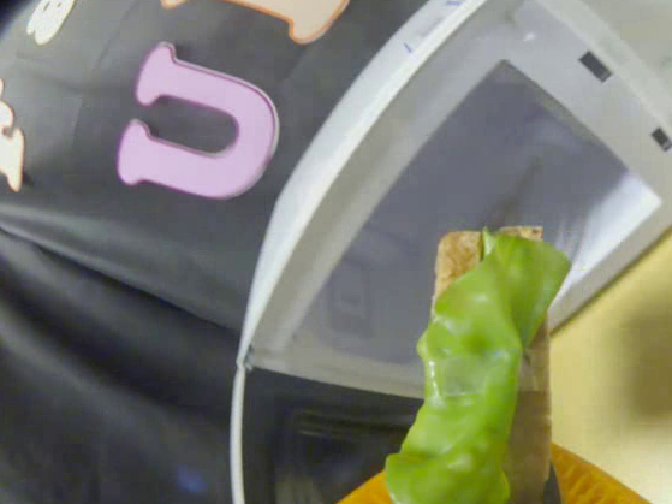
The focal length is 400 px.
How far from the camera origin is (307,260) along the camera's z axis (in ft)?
0.803

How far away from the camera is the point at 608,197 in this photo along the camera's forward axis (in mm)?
263

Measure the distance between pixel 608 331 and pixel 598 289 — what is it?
43 mm

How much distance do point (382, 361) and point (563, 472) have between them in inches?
9.99

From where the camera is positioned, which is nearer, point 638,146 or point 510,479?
point 510,479

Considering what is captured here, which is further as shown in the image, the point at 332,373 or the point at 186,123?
the point at 186,123

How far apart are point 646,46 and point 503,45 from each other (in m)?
0.069

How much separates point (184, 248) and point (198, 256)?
4.0cm

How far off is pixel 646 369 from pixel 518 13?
29.2 cm

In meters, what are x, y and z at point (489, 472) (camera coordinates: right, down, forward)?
(0.033, 0.062, 0.076)

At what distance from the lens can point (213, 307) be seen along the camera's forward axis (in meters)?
0.909

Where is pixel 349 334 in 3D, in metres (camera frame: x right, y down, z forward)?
(0.010, 0.080, 0.331)

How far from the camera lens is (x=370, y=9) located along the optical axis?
0.459m

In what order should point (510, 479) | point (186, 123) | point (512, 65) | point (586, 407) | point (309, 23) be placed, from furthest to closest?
1. point (186, 123)
2. point (309, 23)
3. point (586, 407)
4. point (512, 65)
5. point (510, 479)

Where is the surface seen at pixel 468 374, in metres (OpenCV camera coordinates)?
(0.034, 0.037, 0.094)

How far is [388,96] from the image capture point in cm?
17.9

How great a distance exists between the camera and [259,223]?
0.750 meters

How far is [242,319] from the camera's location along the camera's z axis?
0.935 metres

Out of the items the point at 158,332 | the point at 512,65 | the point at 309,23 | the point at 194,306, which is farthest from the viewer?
the point at 194,306

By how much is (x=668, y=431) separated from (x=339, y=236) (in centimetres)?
27.8

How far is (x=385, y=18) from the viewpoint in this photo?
0.470 meters

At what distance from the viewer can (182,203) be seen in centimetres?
72.1

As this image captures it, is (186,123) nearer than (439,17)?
No
